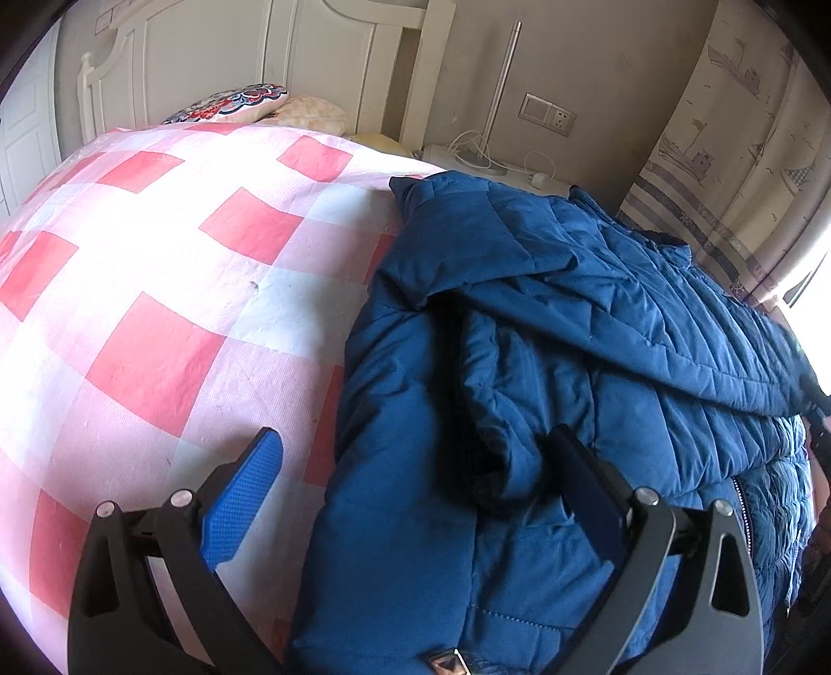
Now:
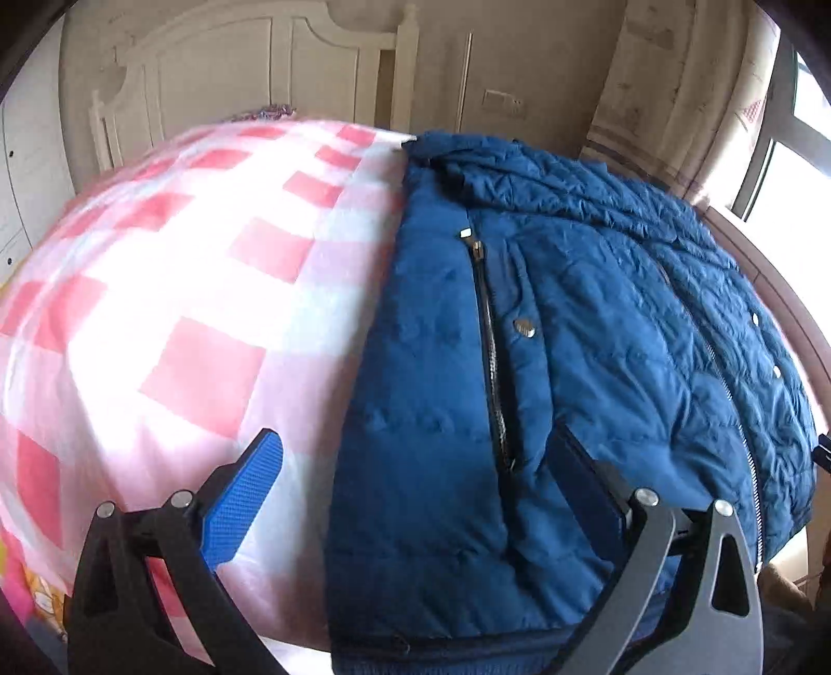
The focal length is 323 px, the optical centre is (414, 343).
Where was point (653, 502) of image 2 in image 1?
on the gripper
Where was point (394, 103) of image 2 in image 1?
[412, 93]
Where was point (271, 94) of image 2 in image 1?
[264, 70]
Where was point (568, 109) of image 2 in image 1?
[620, 134]
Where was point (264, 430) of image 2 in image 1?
on the gripper
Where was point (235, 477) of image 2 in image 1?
on the gripper
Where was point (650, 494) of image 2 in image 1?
on the gripper
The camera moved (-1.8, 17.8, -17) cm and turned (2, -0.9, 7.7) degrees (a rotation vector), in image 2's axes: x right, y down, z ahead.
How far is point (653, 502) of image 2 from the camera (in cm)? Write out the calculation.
Same point in image 1: it moves with the camera, so can't triangulate
Depth ≈ 5.8 cm
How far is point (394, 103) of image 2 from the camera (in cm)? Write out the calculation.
Same point in image 1: (412, 93)
Lens distortion: too large to triangulate
Depth ≈ 88.1 cm
